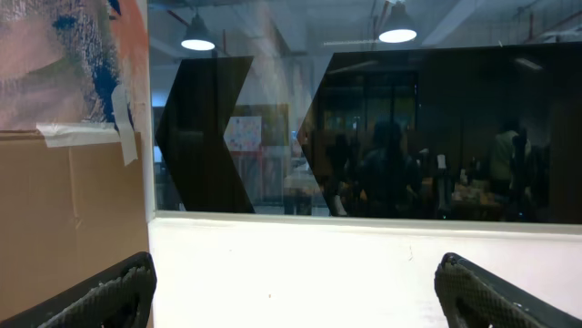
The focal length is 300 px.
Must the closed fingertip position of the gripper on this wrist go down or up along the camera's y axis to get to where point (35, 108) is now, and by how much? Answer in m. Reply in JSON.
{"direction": "up", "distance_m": 0.132}

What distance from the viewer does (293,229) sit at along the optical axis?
762mm

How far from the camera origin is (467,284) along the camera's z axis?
7.9 cm

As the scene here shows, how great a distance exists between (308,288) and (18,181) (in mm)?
643

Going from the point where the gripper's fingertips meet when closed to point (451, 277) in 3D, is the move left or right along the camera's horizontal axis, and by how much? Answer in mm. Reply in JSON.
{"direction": "right", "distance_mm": 48}

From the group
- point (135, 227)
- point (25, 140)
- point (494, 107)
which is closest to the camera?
point (25, 140)

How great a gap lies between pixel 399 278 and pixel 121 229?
2.274ft

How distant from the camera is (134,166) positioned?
75.0cm

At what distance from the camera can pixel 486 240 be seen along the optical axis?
69.4 centimetres

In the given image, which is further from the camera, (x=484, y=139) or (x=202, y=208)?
(x=202, y=208)

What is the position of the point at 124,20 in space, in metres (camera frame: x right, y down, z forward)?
(-0.415, -0.354, 0.720)

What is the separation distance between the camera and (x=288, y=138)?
2.518 ft

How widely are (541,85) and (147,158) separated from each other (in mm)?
991

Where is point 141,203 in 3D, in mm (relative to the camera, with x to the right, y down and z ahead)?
(-400, 103, 776)

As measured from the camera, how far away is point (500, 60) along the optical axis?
68.3cm

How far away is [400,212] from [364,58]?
0.393m

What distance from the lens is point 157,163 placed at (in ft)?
2.719

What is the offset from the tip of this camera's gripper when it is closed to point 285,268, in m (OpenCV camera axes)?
(-0.017, 0.238, 0.677)

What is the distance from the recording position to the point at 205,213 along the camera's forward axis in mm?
820

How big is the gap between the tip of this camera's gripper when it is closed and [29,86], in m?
0.644

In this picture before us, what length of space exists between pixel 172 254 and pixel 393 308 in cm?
60.3

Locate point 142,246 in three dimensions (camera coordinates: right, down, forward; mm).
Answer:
(-400, 218, 780)

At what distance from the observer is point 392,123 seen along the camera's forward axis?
28.66 inches

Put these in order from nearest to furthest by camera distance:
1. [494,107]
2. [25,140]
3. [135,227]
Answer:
[25,140] < [494,107] < [135,227]

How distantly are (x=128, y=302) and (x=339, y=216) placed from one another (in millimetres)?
708

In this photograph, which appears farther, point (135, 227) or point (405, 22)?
point (135, 227)
